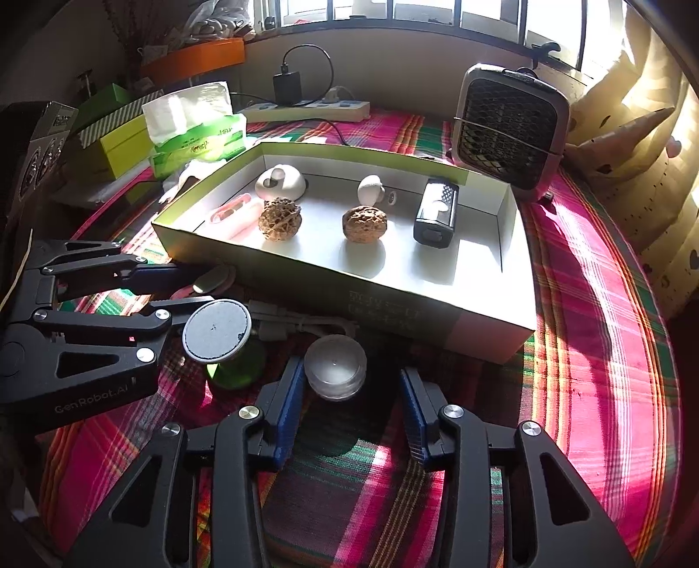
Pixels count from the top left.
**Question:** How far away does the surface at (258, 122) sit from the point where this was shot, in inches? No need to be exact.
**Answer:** roughly 17in

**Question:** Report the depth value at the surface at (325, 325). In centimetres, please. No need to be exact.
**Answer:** roughly 14cm

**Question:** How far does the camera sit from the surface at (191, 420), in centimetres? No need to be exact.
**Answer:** roughly 11cm

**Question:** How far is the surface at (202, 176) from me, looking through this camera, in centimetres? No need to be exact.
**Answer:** roughly 25cm

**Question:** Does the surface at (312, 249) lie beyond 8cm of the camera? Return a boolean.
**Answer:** true

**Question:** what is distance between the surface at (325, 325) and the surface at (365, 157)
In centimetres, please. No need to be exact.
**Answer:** roughly 16cm

